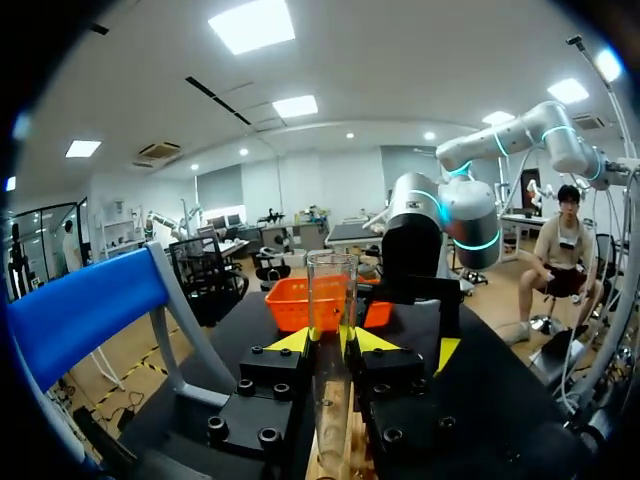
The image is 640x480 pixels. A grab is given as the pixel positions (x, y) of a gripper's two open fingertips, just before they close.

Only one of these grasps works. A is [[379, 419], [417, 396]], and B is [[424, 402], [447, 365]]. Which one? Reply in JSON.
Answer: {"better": "B", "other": "misses"}

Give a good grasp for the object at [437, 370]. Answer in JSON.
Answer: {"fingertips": [[420, 378], [449, 386]]}

